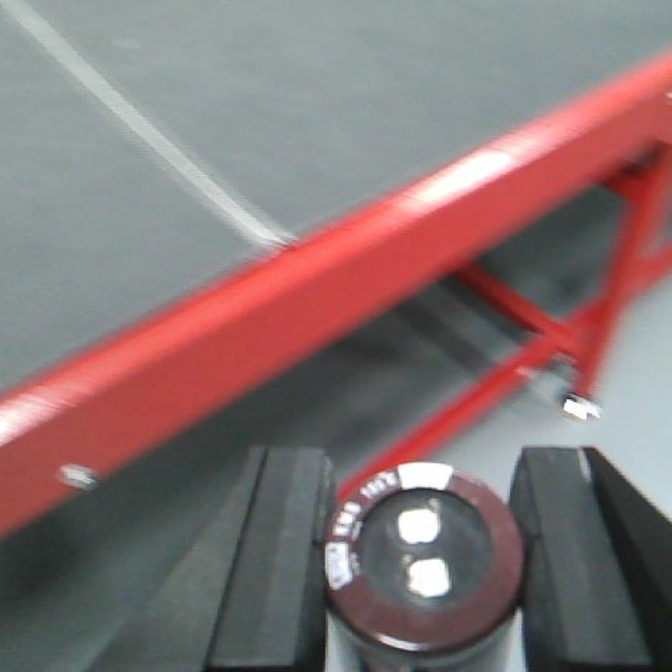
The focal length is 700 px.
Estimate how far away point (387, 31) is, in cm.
81.3
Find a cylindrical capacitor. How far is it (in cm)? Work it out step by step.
Position in the image: (424, 550)
Edges: (326, 567), (522, 567)
Size in the image = 522 - 326 = 196 px
Actual size ≈ 2.7 cm
Distance = focal length × actual size / size in the image = 700 × 2.7 / 196 = 9.6 cm
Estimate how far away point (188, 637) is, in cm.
7.9
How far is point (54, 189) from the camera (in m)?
0.62
